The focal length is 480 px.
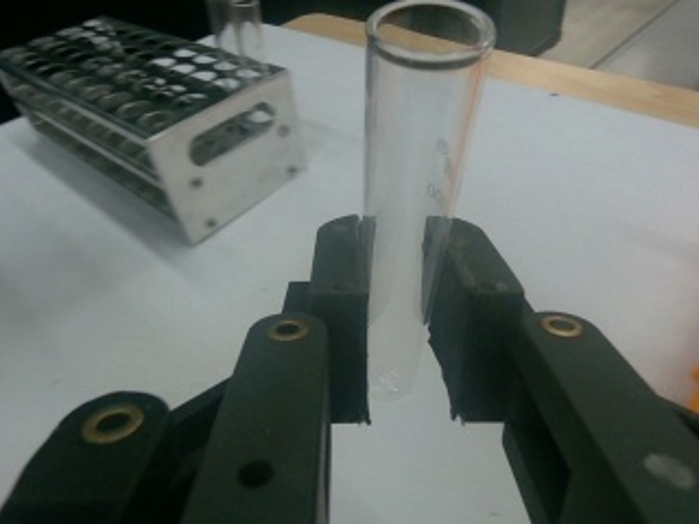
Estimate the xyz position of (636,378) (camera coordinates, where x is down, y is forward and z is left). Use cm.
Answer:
(1.6, 6.2, -3.8)

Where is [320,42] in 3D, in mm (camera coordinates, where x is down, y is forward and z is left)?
(-237, 512, 31)

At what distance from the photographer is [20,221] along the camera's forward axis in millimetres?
336

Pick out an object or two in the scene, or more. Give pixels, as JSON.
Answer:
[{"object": "clear glass tube", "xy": [416, 186]}]

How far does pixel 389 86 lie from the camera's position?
6.3 centimetres

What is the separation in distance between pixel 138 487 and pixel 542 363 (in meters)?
0.053

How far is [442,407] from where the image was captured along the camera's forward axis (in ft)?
0.669

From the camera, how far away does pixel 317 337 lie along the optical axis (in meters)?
0.072

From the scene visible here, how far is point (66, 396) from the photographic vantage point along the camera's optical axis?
23.0 centimetres

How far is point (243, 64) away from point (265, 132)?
0.044m

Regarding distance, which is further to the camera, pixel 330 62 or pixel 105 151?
pixel 330 62

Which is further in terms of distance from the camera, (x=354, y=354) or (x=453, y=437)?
(x=453, y=437)

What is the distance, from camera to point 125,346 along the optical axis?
248 millimetres

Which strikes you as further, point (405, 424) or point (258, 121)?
point (258, 121)

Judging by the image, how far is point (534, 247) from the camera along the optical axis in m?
0.265

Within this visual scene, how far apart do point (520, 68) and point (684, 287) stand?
308 mm

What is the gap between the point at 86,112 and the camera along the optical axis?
28.6 cm

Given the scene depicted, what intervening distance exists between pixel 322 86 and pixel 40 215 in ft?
0.829
